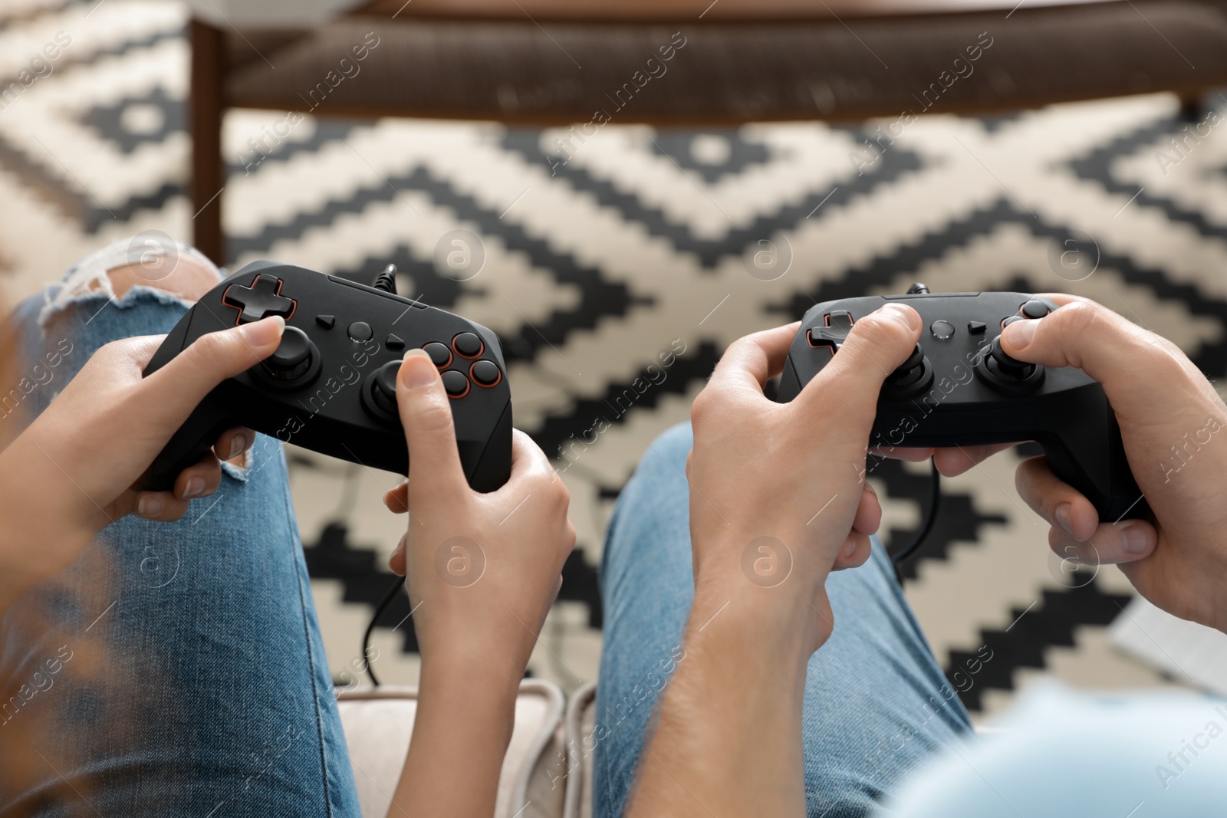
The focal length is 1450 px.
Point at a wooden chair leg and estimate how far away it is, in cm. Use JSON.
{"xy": [208, 140], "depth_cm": 113.4}
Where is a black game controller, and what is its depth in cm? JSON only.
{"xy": [978, 392], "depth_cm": 60.1}
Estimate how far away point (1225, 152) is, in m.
1.39
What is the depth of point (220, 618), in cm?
63.2
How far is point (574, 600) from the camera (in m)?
0.99
